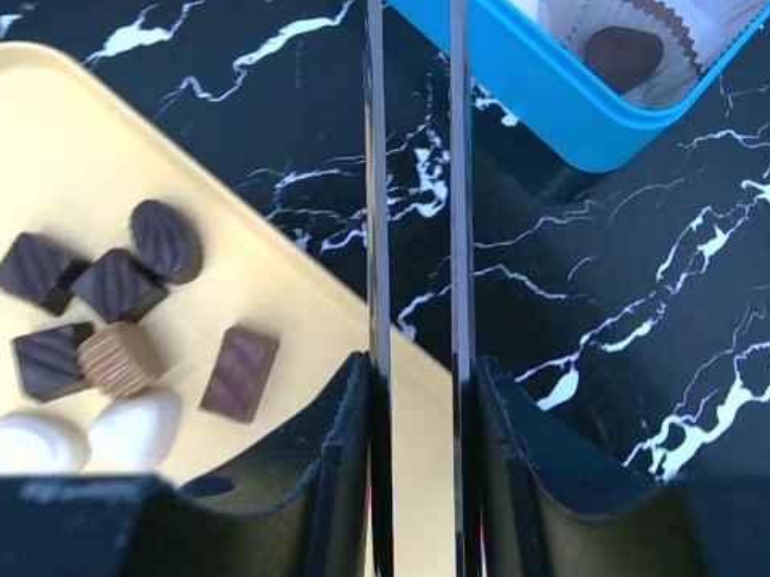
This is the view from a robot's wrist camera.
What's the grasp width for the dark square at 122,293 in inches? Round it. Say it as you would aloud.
One inch
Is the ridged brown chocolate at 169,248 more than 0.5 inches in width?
Yep
